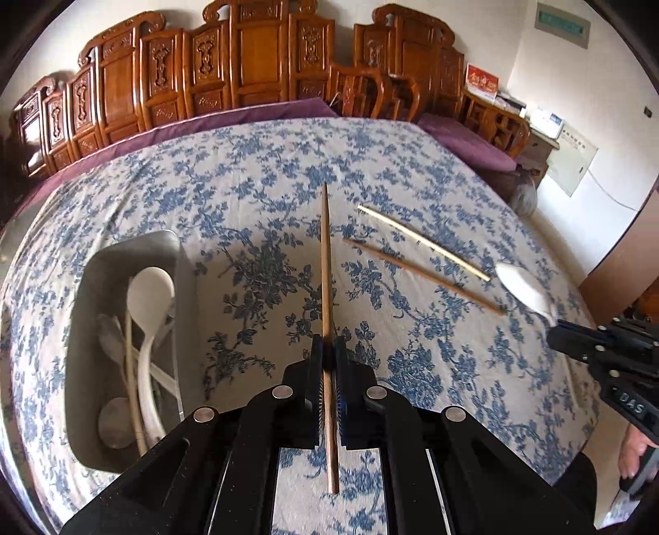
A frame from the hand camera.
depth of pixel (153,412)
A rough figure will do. Estimated at 13 centimeters.
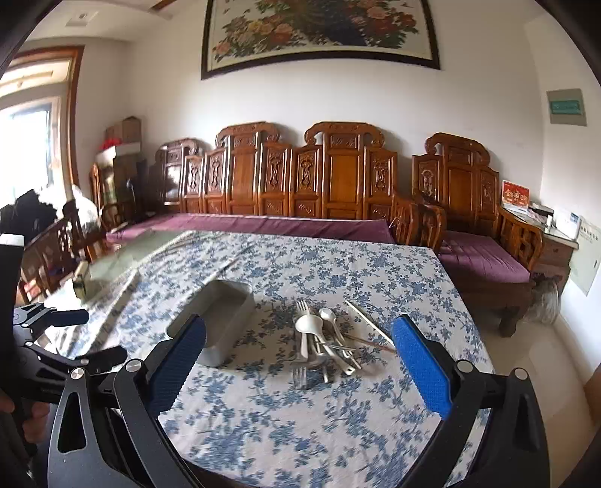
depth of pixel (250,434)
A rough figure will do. Estimated at 25 centimeters.
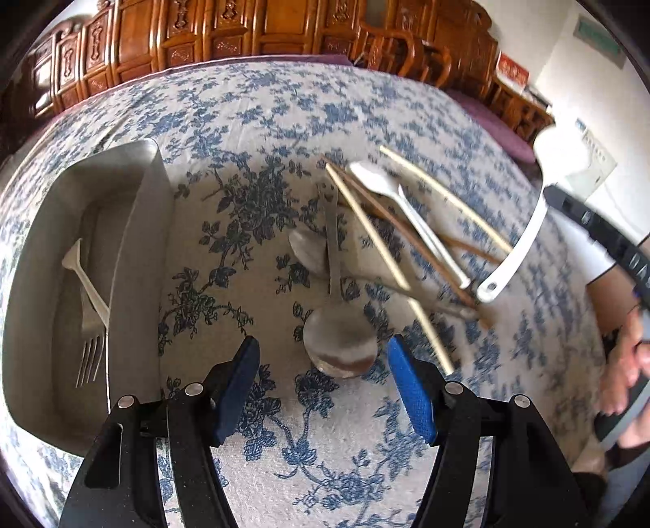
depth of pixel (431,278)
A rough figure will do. Estimated at 18 centimeters.
